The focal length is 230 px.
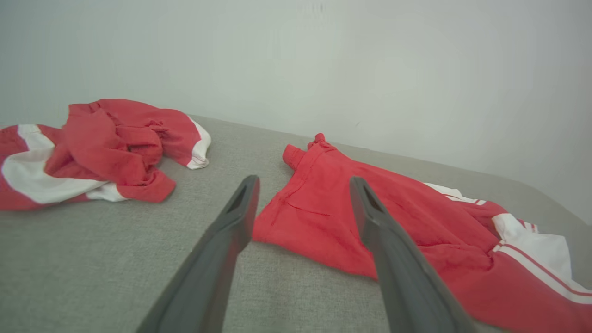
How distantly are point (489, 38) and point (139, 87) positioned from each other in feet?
2.98

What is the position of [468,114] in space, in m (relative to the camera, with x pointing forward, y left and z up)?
(0.635, -0.502, 0.180)

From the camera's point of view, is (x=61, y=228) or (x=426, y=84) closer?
(x=61, y=228)

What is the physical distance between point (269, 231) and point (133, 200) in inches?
5.75

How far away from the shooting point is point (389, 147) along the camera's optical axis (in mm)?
682

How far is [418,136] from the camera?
0.67 m

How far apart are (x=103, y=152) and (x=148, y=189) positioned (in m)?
0.05

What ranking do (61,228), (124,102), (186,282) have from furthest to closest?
(124,102)
(61,228)
(186,282)

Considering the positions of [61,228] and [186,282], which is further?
[61,228]

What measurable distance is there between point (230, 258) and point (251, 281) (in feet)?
0.43

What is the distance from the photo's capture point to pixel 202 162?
286mm

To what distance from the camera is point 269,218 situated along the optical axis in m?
0.22

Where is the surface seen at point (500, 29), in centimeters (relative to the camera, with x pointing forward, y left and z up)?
(52.4, -51.1, 36.6)

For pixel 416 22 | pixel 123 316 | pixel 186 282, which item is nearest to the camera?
pixel 186 282

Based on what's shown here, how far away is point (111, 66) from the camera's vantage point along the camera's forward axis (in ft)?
1.77

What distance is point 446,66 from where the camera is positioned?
56.7 cm

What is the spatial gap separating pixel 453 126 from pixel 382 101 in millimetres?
245

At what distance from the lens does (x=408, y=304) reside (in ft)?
0.19

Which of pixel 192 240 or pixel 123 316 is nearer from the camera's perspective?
pixel 123 316

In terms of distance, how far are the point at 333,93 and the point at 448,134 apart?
381mm

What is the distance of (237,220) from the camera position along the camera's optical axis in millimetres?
81

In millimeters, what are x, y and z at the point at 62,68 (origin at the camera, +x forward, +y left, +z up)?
(534, 599, 275)

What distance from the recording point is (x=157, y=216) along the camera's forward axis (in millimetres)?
217
